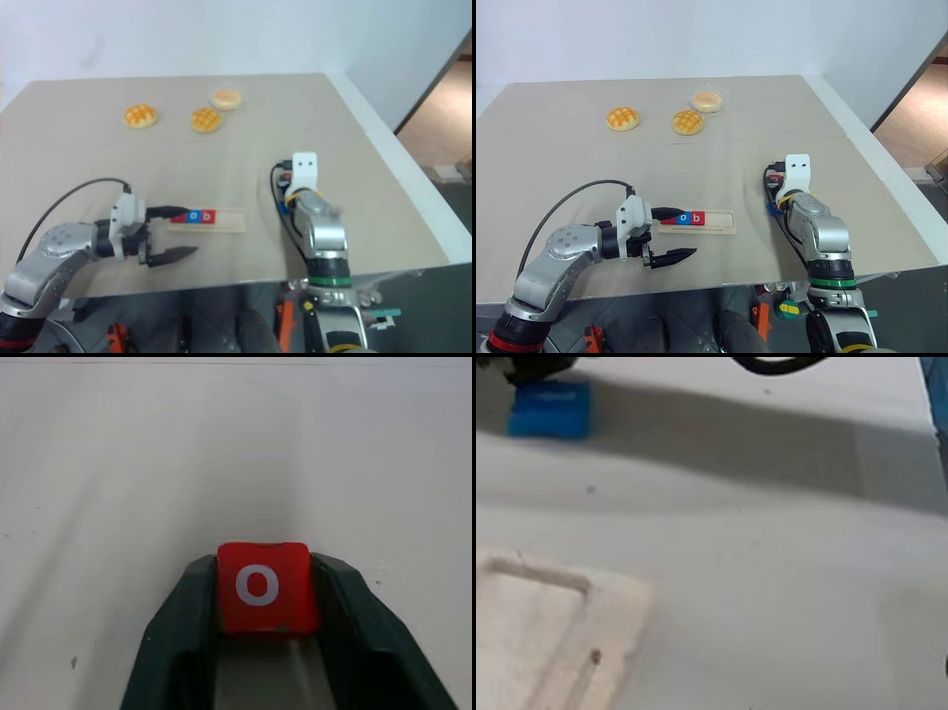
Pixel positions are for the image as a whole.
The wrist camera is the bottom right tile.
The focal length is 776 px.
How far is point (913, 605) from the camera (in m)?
0.226
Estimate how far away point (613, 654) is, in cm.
20.4
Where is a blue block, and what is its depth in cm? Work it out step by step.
Pixel: (548, 406)
Opposite edges: (510, 410), (590, 410)
Span in the image = 590 - 510 = 80 px
True span ≈ 3.0 cm
Depth = focal length * true span / span in the image = 776 * 3.0 / 80 = 29.1 cm
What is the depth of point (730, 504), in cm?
26.3
